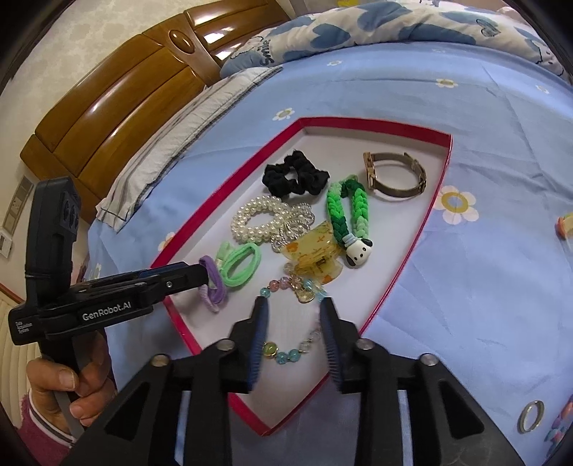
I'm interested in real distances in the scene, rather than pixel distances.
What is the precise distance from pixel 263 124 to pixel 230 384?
416 millimetres

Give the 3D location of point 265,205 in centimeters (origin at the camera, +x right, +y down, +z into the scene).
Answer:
(-2.6, -4.1, 22.2)

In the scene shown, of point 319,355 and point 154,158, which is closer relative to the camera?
point 319,355

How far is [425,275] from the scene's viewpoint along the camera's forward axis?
13.1 centimetres

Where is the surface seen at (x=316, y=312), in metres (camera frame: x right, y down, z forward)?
(0.018, 0.046, 0.148)

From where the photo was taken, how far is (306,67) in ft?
1.690

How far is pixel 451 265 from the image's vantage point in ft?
0.411

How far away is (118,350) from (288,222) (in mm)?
307

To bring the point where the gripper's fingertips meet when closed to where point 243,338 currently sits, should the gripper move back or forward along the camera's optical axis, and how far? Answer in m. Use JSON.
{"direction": "back", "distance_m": 0.044}

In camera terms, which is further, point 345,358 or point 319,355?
point 319,355

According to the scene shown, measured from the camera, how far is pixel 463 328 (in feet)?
0.330

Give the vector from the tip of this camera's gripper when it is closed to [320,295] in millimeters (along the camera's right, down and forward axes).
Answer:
(20, -2, 23)

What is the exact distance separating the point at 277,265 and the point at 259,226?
0.053 metres

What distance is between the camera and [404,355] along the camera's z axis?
11.0cm

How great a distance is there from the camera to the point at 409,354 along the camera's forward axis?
109mm

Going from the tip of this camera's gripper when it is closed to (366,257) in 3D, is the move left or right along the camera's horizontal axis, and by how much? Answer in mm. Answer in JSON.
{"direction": "right", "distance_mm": 52}

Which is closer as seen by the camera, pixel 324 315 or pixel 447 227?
pixel 324 315

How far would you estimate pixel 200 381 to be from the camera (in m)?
0.057

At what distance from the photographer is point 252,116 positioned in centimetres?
42.8

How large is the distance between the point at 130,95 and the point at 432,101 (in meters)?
1.041

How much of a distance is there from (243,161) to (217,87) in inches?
21.67

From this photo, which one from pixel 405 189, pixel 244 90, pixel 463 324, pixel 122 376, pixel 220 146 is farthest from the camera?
pixel 244 90

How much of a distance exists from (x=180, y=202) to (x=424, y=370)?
38.2cm

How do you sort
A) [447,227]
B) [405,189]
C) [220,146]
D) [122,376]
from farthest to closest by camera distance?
[220,146] > [122,376] > [405,189] > [447,227]

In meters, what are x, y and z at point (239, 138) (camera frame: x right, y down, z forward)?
(-0.098, -0.205, 0.378)

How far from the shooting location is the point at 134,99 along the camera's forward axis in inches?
23.37

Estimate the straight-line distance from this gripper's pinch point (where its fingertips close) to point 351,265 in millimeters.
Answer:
56
